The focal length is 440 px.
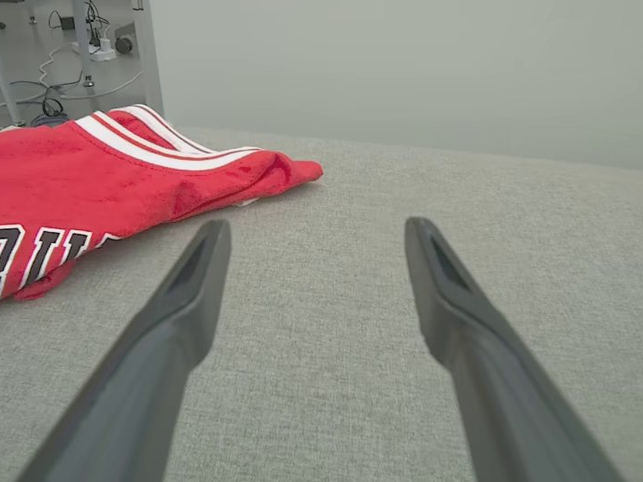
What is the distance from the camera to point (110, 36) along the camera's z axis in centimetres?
179.3

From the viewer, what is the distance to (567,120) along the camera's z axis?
0.650m

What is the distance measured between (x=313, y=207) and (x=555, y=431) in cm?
28.6

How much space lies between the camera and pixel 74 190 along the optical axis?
0.259 meters

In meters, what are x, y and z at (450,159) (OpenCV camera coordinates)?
(0.127, -0.081, 0.436)

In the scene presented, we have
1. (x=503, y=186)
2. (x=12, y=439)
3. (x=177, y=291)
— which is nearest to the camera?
(x=177, y=291)

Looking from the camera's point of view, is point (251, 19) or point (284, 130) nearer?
point (251, 19)

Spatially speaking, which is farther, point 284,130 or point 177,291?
point 284,130

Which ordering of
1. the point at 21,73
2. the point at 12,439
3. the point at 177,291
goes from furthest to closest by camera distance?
the point at 21,73, the point at 12,439, the point at 177,291

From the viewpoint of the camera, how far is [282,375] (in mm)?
230

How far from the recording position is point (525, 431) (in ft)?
0.204

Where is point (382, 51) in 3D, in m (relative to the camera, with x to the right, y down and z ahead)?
(0.087, -0.271, 0.613)

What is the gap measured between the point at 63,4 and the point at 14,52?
2.394 ft

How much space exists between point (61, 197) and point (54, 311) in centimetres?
6.8

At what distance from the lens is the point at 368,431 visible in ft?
0.698

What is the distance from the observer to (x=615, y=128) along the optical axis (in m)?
0.652

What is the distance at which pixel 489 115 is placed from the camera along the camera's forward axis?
2.156 feet

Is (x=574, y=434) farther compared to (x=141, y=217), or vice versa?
(x=141, y=217)

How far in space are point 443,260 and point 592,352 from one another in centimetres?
21.1

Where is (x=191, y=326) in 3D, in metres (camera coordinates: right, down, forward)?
(-0.024, 0.015, 0.080)

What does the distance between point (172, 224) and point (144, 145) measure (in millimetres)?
59

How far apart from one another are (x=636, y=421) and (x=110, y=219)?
0.301 metres

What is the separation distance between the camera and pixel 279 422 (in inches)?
8.38
